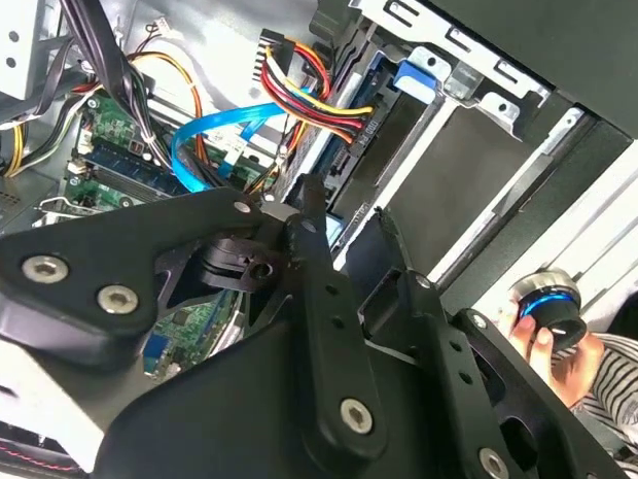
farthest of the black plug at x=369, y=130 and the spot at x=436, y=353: The black plug at x=369, y=130
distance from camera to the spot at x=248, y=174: 33.7cm
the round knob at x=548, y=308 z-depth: 39.1cm
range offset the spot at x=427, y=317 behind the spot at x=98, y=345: 3.8cm
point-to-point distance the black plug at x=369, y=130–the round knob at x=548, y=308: 32.0cm
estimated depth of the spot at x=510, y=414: 9.8cm
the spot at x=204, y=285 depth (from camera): 10.1cm
